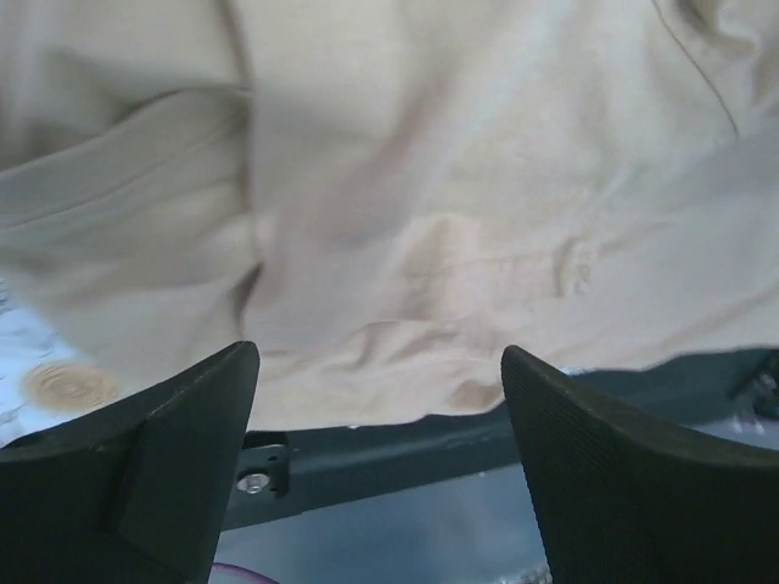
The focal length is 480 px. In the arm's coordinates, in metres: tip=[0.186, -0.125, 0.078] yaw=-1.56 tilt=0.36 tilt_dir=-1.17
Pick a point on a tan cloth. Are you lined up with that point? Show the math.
Tan cloth: pixel (402, 195)
Going straight down, the gripper lands at: (325, 239)
Error right in the picture ~ 0.032 m
Error up in the picture ~ 0.017 m
Picture right, in the arm's axes = (cos(yaw), sin(yaw)) = (cos(-1.56), sin(-1.56)) = (0.011, -1.000)
Picture up, in the arm's axes = (-sin(yaw), cos(yaw)) = (1.000, 0.011)
Move = error right * picture right + error up * picture up = 0.032 * (0.011, -1.000) + 0.017 * (1.000, 0.011) = (0.017, -0.032) m
New position = tip + move = (0.186, -0.125) + (0.017, -0.032) = (0.203, -0.157) m
Length of the move = sqrt(0.017**2 + (-0.032)**2) = 0.036 m
Lined up (within 0.02 m)? 0.036 >= 0.02, so no
